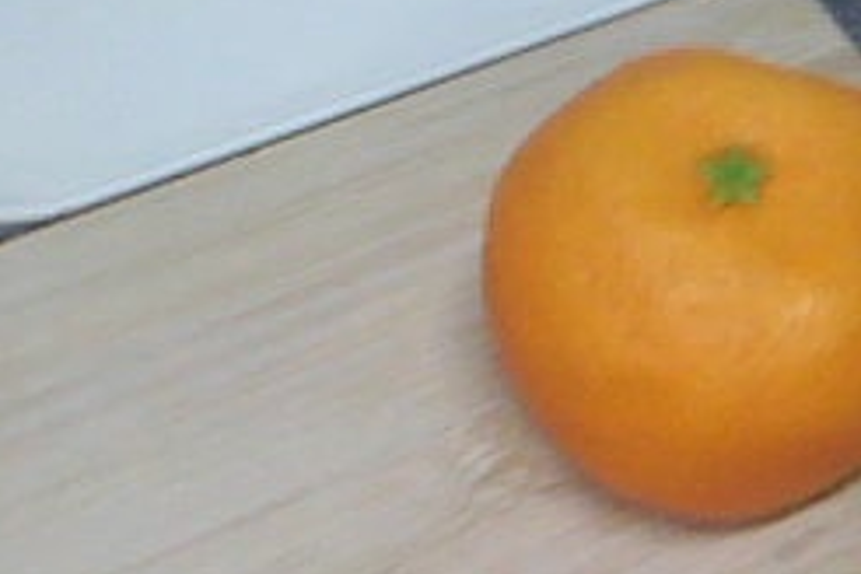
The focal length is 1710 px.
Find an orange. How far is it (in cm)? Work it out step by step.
Location: (719, 260)
Opposite edges: (658, 508), (769, 63)
Size in the image = sqrt((769 - 658)^2 + (508 - 63)^2) = 459 px
Physical size: about 7.1 cm
Depth = focal length * physical size / size in the image = 1710 * 7.1 / 459 = 26.5 cm
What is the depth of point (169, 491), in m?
0.289
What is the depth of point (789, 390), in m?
0.248
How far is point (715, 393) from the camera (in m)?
0.249
